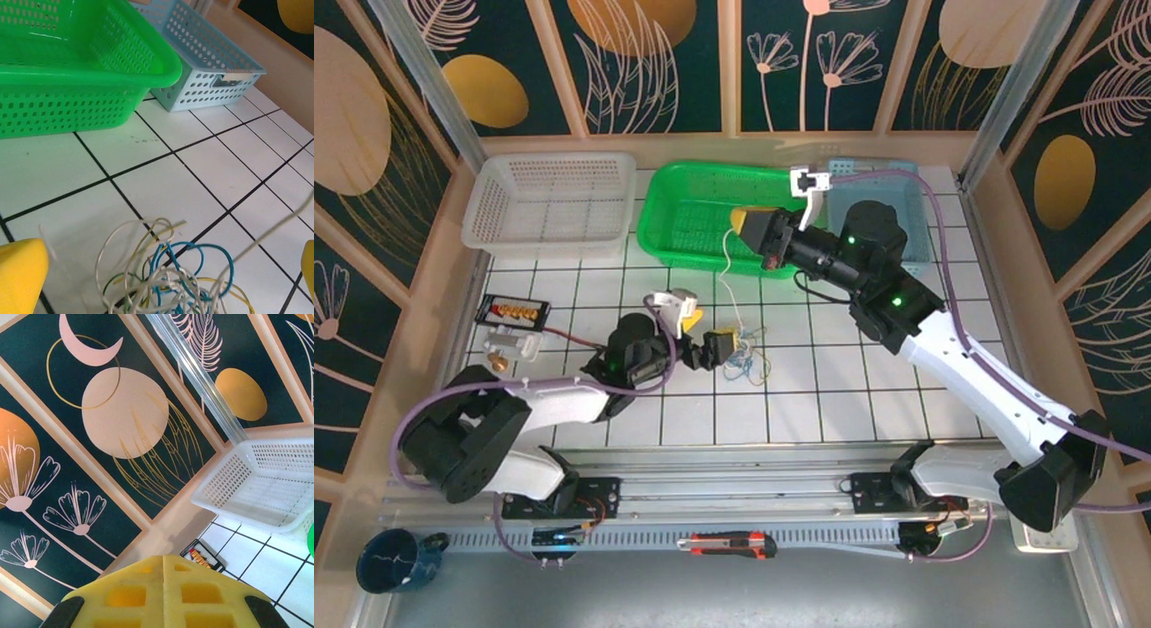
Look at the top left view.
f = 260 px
| sideways and up-down fingertip shift to the green basket located at 158,65 (cm; count left and up as positive) | [2, 4] |
| fingertips to the green basket located at 158,65 along approach axis (cm) | 24 |
